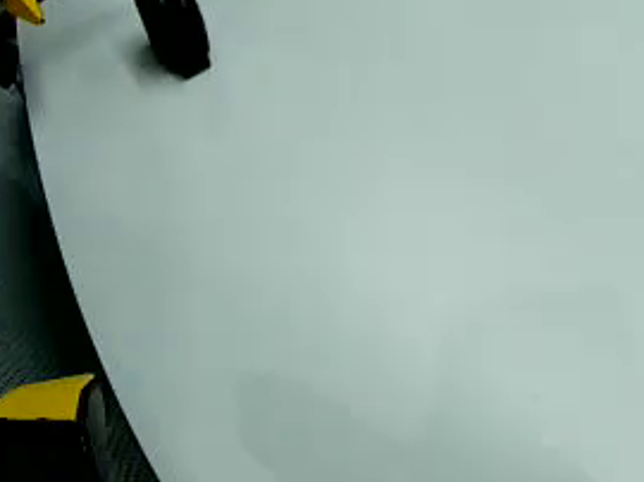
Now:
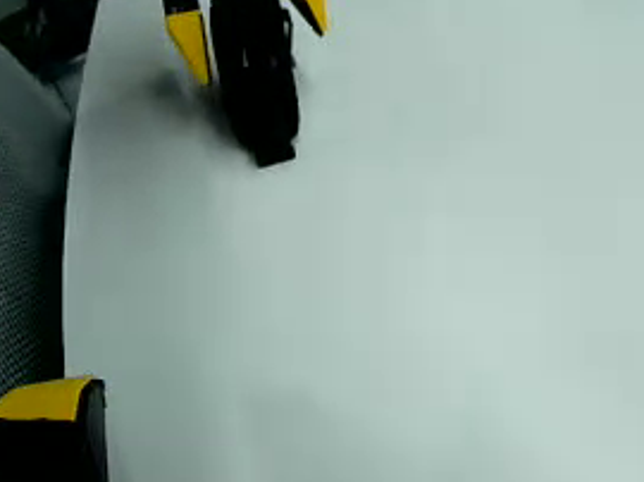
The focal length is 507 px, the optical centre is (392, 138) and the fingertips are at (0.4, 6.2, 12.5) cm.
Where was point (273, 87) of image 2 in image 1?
[182, 19]
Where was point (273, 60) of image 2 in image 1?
out of view
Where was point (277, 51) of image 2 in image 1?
out of view
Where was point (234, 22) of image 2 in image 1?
out of view
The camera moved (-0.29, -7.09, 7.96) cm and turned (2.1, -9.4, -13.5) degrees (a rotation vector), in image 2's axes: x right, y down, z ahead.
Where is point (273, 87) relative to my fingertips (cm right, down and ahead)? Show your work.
Match in image 1: (182, 19)
Lens distortion: too large to triangulate
Depth: about 28.7 cm
Right of the camera: about -6.9 cm
Down from the camera: about -3.0 cm
Offset = (right, down, depth) - fingertips = (-6.9, -3.0, 28.7) - (0.4, 6.2, 12.5) = (-7.3, -9.2, 16.2) cm
Between the fingers? no
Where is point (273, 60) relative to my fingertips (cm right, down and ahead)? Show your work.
Match in image 1: out of view, so can't triangulate
Depth: about 28.7 cm
Right of the camera: about -7.0 cm
Down from the camera: about -4.5 cm
Offset = (right, down, depth) - fingertips = (-7.0, -4.5, 28.7) - (0.4, 6.2, 12.5) = (-7.4, -10.7, 16.2) cm
Between the fingers? no
